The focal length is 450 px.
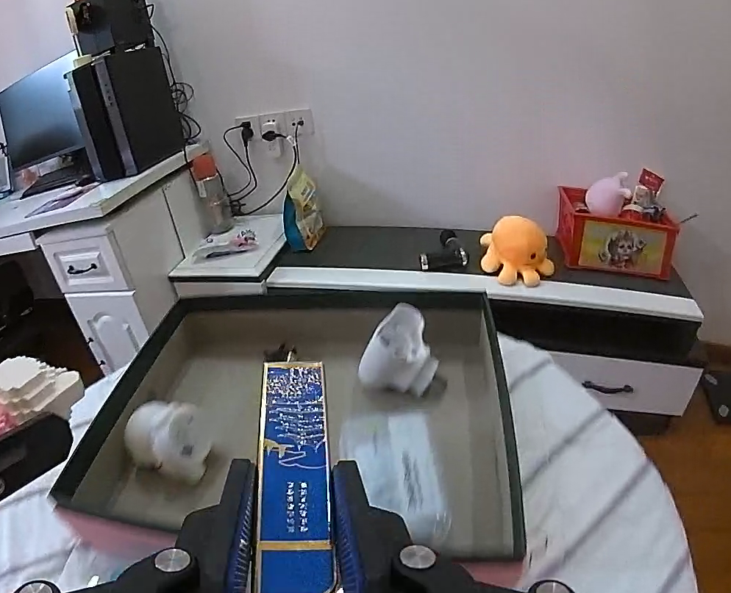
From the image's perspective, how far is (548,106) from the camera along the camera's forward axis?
1130 mm

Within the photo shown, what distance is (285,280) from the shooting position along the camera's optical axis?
1174mm

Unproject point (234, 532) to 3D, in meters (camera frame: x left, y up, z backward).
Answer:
(0.025, -0.046, -0.077)

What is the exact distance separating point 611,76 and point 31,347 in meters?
2.463

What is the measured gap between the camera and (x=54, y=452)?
116 mm

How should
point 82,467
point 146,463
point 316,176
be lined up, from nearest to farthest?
point 82,467 → point 146,463 → point 316,176

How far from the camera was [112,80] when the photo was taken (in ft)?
3.208

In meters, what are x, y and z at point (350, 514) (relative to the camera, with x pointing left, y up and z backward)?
(0.002, -0.045, -0.087)

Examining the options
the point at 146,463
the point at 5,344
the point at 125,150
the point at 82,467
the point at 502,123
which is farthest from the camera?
the point at 5,344

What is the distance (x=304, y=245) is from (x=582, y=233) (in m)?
0.772

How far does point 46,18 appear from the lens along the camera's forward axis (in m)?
1.172

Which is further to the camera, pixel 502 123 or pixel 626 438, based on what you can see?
pixel 502 123

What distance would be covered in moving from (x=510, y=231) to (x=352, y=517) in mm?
1069

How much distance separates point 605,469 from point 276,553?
0.890 feet

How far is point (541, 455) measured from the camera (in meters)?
0.287

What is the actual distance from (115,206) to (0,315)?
3.027 ft

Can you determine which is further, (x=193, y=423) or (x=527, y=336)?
(x=527, y=336)

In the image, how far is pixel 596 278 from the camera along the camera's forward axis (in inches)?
42.70

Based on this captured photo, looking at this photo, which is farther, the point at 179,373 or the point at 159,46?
the point at 159,46

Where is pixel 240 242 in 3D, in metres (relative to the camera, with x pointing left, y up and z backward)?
(0.342, 0.155, -1.229)

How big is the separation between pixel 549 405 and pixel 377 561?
0.293 meters

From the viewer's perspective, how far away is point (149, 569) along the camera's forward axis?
6.1 centimetres

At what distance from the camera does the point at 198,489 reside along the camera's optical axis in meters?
0.277
